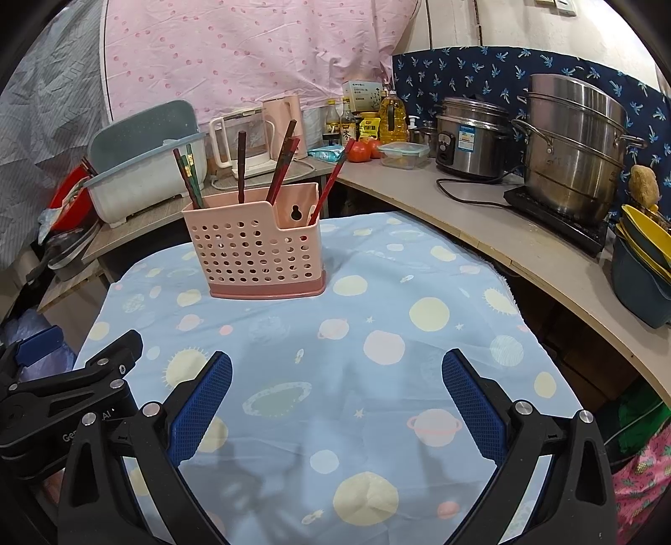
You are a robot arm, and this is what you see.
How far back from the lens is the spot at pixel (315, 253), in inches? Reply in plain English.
The spot at pixel (315, 253) appears at a camera distance of 13.5 in.

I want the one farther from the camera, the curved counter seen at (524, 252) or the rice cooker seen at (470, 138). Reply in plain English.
Comparing how far the curved counter seen at (524, 252) and the rice cooker seen at (470, 138) are from the camera, the farther is the rice cooker.

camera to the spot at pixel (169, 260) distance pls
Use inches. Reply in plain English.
Measured from the camera, the spot at pixel (169, 260) is 19.3 in away.

